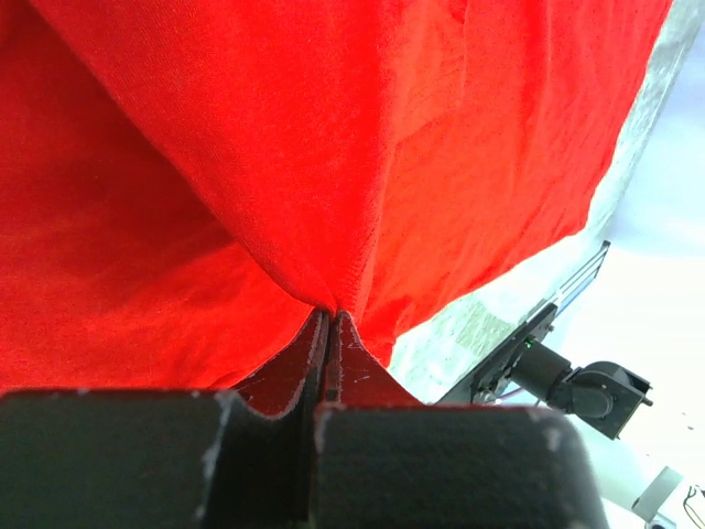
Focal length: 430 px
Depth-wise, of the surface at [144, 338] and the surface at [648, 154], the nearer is the surface at [144, 338].
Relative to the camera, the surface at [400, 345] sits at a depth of 0.326 m.
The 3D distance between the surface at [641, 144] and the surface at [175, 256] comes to 0.634 m.
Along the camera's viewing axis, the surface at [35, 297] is 0.126 m out.
